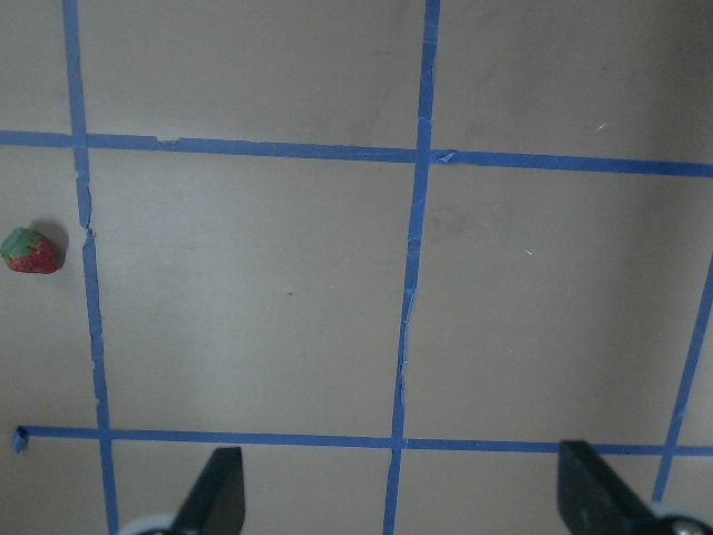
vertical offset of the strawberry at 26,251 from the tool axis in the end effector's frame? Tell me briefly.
About 49 mm up.
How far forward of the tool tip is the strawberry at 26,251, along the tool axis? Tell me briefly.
Around 199 mm to go.
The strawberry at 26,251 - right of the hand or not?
no
